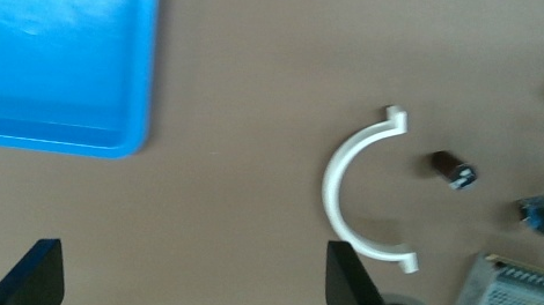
Relative position in the image: is the blue tray @ (4, 7) right or left of the white curved clip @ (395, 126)?

left

Which vertical direction, in this photo, should the gripper move to put distance between itself and the blue tray @ (4, 7)?

down

Can you tell me whether moving the gripper 40 cm forward would bring its fingertips beyond the white curved clip? (Y/N)

Y

On the screen, to get to the blue tray @ (4, 7), which vertical direction does the white curved clip need to take?

up

